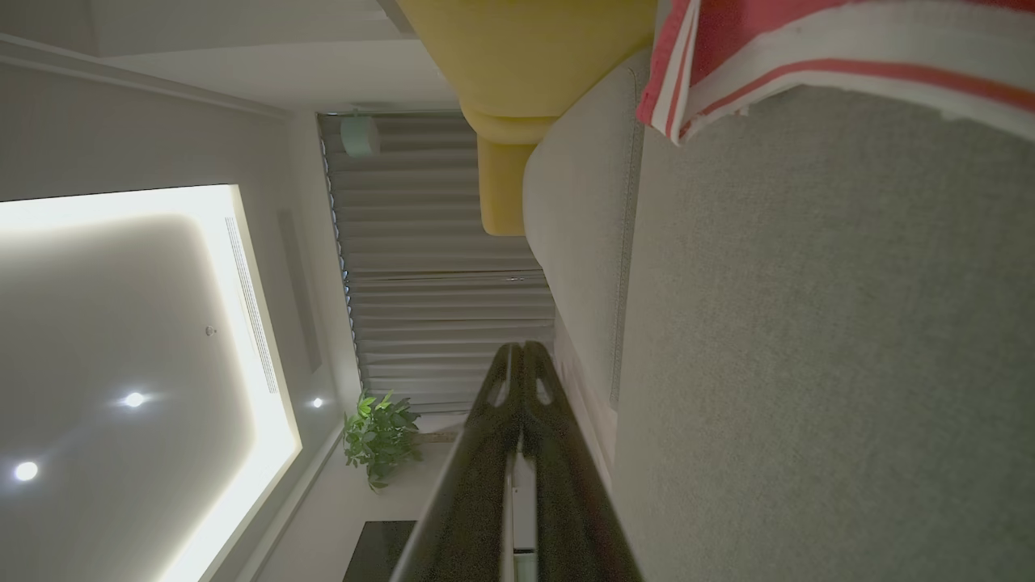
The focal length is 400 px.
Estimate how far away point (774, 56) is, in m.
0.142
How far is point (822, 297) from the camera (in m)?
0.149
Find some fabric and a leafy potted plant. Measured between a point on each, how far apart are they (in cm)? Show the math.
Fabric: at (825, 455), depth ≈ 14.9 cm
Leafy potted plant: at (378, 443), depth ≈ 335.9 cm
Gap across the image ≈ 161.0 cm
Depth gap = 335.9 − 14.9 = 321.0 cm
Straight-line distance = √(gap across the image² + depth gap²) = √(161.0² + 321.0²) = 359.1 cm
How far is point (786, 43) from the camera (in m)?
0.129
